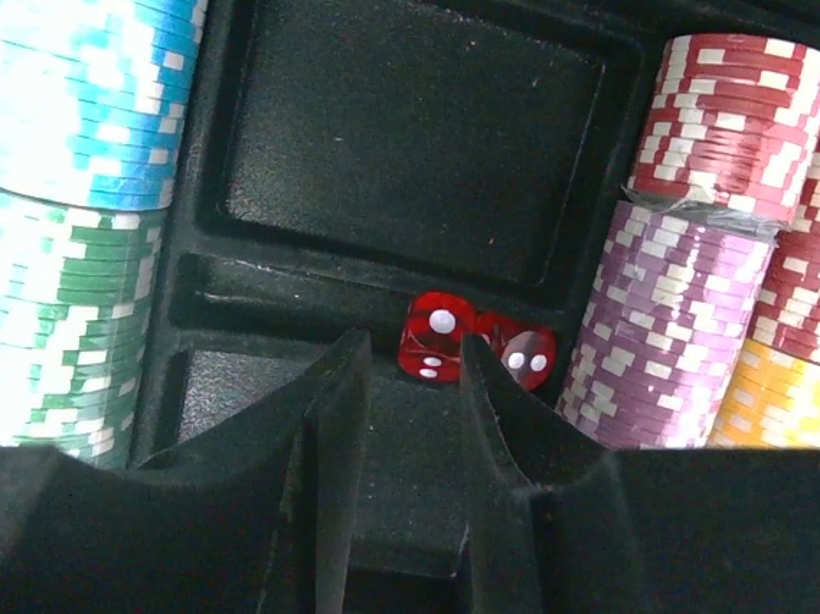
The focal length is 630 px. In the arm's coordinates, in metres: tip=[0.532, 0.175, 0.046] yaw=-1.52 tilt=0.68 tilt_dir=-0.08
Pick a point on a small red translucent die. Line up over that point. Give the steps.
Small red translucent die: at (443, 312)
Where the gripper would land: (408, 333)
Gap right in the image ≈ 0.009 m
Gap up in the image ≈ 0.005 m
Image right, in the arm's axes = (cos(yaw), sin(yaw)) = (cos(-1.52), sin(-1.52)) = (0.051, -0.999)
Image up, in the arm's axes = (-sin(yaw), cos(yaw)) = (0.999, 0.051)
Move = gap right * image right + gap up * image up = 0.009 * (0.051, -0.999) + 0.005 * (0.999, 0.051) = (0.005, -0.009) m
New position = tip + move = (0.532, 0.175) + (0.005, -0.009) = (0.537, 0.166) m
Length of the move = sqrt(0.005^2 + (-0.009)^2) = 0.010 m
Already lined up (within 0.02 m)? 0.010 < 0.02, so yes
